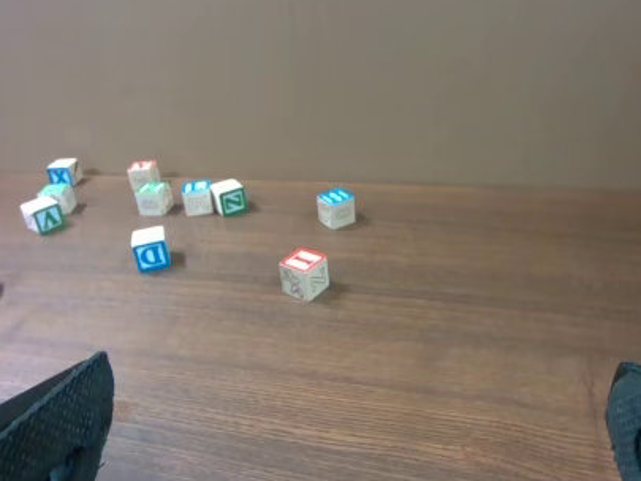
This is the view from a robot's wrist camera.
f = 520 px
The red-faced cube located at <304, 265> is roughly 1.5 inches across.
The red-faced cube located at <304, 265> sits 16.5 inches from the camera.
